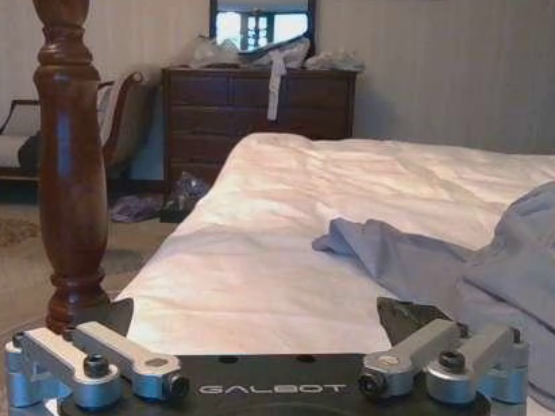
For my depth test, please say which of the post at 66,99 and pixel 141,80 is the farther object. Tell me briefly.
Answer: Of the two, the post at 66,99 and pixel 141,80, the farther is pixel 141,80.
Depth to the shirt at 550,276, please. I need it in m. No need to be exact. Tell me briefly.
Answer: The distance between the lens and the shirt at 550,276 is 0.42 metres.
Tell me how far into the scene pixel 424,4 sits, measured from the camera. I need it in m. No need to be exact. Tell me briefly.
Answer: In camera coordinates, pixel 424,4 has a depth of 3.54 metres.
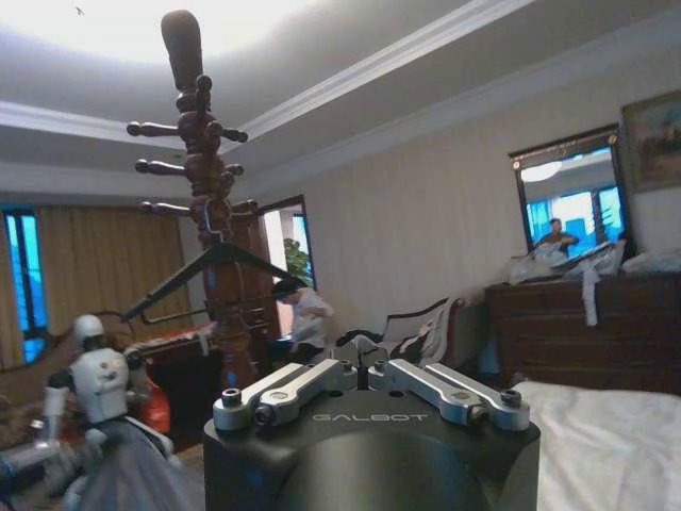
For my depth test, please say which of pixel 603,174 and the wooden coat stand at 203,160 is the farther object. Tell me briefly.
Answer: Of the two, pixel 603,174 and the wooden coat stand at 203,160, the farther is pixel 603,174.
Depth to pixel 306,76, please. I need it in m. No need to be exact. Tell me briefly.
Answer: The distance between the lens and pixel 306,76 is 3.18 metres.
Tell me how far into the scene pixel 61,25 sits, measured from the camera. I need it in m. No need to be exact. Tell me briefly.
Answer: In camera coordinates, pixel 61,25 has a depth of 2.14 metres.
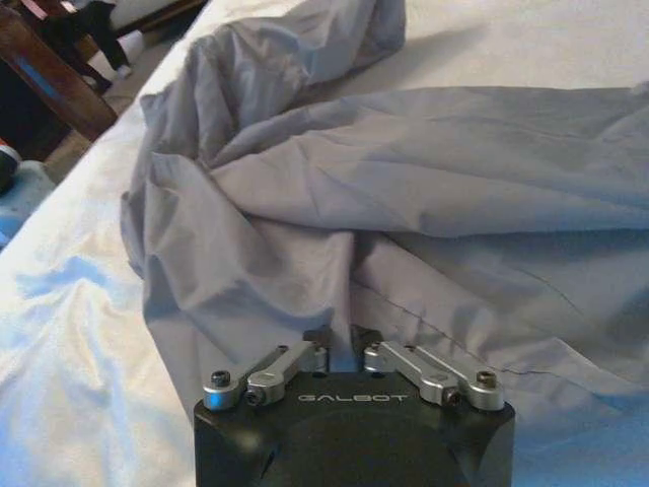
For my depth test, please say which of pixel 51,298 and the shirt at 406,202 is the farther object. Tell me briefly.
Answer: Of the two, pixel 51,298 and the shirt at 406,202, the farther is pixel 51,298.
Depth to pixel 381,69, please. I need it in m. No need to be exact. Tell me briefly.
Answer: The distance between the lens and pixel 381,69 is 0.46 metres.
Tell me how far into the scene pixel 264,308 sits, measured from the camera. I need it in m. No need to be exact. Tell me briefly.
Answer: In camera coordinates, pixel 264,308 has a depth of 0.25 metres.
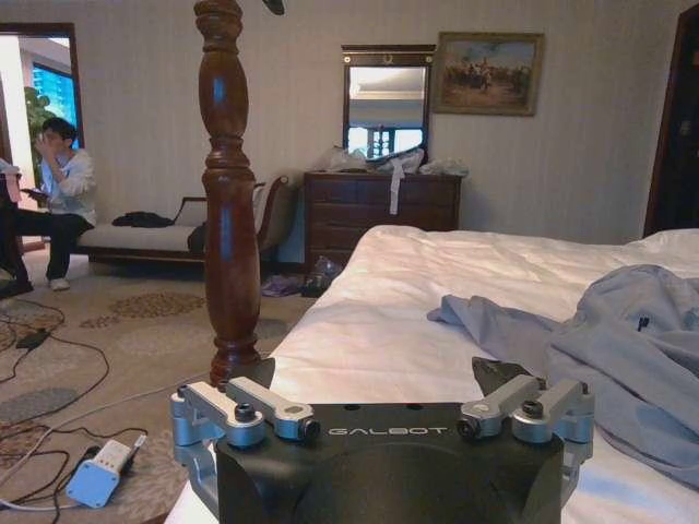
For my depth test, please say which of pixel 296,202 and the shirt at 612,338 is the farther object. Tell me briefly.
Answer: Of the two, pixel 296,202 and the shirt at 612,338, the farther is pixel 296,202.
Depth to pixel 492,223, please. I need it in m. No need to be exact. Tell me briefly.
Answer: The distance between the lens and pixel 492,223 is 3.63 metres.
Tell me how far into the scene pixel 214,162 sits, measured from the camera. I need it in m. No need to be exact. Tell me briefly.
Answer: In camera coordinates, pixel 214,162 has a depth of 0.71 metres.
